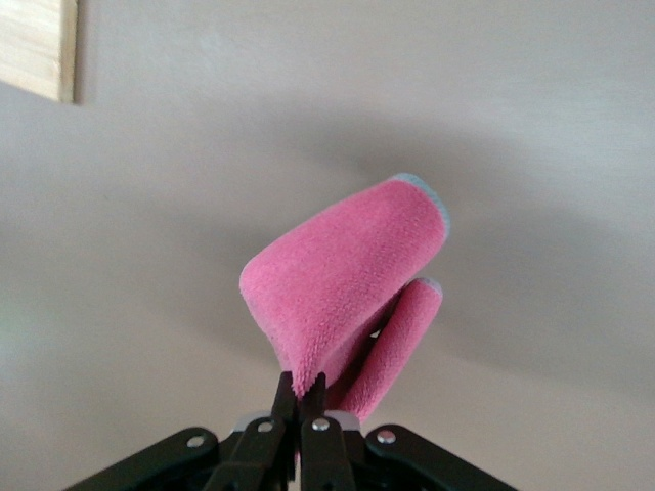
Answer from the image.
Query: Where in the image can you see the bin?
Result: Not in this picture.
Query: How far is the cloth from where the picture was taken? Report lengths in centimeters. Just the number.
Result: 18.3
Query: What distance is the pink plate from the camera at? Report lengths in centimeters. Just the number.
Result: Pink plate not found.
Query: Estimate how far from the lens point (416, 165) is. Report lengths in centimeters. Just the number.
Result: 30.8
